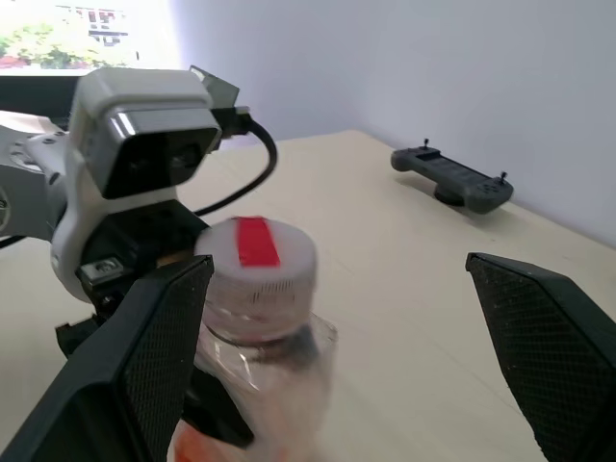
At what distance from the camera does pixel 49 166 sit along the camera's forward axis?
192mm

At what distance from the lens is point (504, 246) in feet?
1.76

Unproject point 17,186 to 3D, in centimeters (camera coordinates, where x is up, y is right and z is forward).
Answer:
(2.4, -14.9, 19.6)

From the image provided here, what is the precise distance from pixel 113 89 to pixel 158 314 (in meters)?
0.09

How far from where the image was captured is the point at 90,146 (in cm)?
13.5

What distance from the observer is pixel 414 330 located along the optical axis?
0.38 metres

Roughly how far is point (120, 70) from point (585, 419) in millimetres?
156

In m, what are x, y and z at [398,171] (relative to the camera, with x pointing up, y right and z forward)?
(0.108, 0.173, 0.681)

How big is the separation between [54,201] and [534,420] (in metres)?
0.21

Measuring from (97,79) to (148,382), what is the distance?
0.351ft

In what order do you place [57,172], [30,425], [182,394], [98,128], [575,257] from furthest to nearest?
[575,257]
[57,172]
[98,128]
[182,394]
[30,425]

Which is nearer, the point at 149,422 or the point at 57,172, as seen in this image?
the point at 149,422

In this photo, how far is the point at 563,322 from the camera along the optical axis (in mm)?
67

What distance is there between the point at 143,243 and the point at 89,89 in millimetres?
60

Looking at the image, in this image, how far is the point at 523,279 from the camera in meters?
0.08

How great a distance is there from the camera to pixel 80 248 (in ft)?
0.55

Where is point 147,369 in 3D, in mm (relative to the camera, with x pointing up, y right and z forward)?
(-23, -26, 64)

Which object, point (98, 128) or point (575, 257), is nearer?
point (98, 128)

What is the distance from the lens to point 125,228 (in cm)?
15.9

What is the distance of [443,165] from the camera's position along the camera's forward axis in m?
0.64

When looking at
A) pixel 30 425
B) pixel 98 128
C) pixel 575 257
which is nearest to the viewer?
pixel 30 425

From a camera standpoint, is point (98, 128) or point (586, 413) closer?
point (586, 413)
